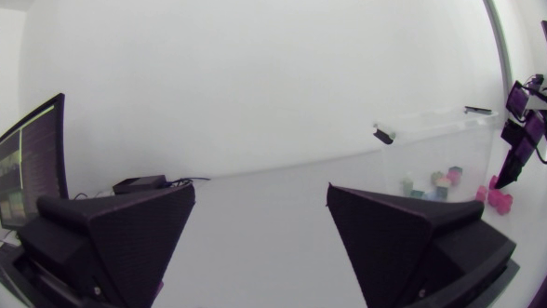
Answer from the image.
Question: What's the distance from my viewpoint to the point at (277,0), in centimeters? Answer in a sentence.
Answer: It's roughly 64.8 cm from the lens.

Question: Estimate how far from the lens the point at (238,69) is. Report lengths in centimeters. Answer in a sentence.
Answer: The camera is 72.5 cm from the point at (238,69).

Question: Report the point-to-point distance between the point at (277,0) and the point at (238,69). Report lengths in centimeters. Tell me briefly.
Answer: Just about 31.8 cm.

